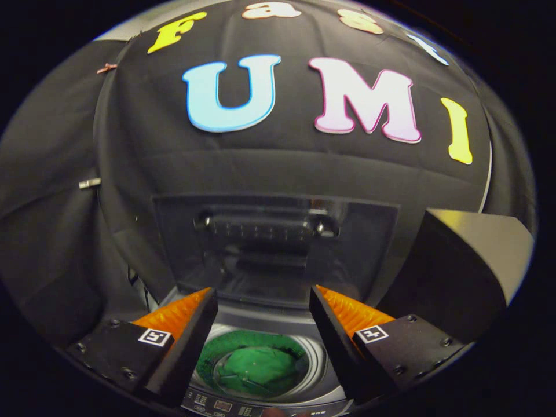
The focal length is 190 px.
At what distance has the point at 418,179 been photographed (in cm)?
49.6

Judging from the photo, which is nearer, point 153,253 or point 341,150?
point 341,150

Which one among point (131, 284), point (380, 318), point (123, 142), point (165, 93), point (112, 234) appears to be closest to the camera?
point (380, 318)

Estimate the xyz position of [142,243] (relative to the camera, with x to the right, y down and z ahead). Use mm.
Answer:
(-626, 182, 707)

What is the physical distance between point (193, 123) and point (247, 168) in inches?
10.08

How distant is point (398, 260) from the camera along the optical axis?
0.610m

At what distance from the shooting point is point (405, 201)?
53.0 centimetres

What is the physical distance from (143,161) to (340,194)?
70.9 cm

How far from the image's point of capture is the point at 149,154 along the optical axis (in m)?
0.557

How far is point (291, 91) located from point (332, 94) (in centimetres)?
12.1

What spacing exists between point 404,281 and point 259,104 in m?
0.591

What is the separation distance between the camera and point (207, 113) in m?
0.500

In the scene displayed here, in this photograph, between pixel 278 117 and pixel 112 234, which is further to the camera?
pixel 112 234

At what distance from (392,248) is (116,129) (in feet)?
4.076

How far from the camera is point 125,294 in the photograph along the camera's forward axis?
680 mm

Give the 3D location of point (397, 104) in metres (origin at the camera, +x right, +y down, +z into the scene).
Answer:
(0.384, -0.379, 0.419)

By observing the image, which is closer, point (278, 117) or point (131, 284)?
point (278, 117)

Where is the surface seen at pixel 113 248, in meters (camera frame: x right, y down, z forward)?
(-0.800, 0.218, 0.650)

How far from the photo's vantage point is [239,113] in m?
0.495

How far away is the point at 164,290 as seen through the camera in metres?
0.783

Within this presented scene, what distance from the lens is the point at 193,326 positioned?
3.16 inches

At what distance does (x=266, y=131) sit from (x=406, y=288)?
538 millimetres

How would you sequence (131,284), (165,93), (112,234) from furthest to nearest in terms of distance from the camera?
1. (131,284)
2. (112,234)
3. (165,93)
